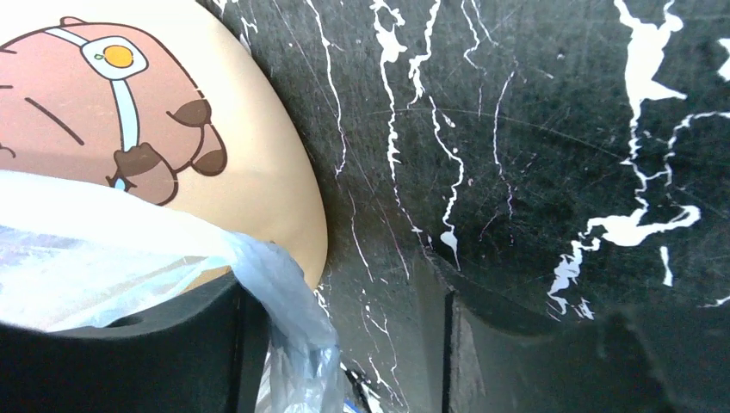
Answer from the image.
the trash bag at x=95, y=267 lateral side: Left
